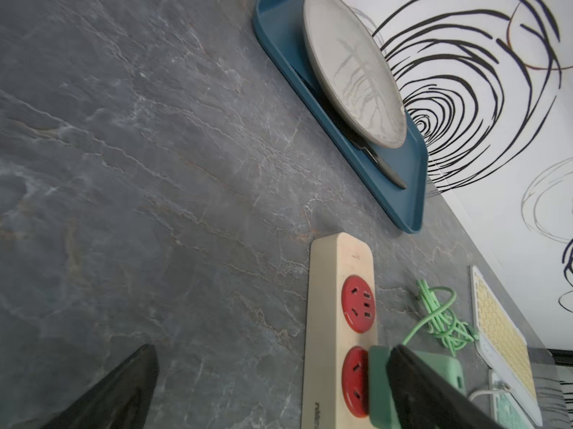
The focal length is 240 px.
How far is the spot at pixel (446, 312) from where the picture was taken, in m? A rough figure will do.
approximately 0.34 meters

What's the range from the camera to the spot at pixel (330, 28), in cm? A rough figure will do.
approximately 31 centimeters

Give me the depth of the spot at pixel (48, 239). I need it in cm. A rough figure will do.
approximately 10 centimeters

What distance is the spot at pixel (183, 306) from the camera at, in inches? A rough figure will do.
approximately 5 inches

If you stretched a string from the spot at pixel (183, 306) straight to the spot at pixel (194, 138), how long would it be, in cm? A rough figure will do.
approximately 10 centimeters

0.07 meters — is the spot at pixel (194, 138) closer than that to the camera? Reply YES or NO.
NO

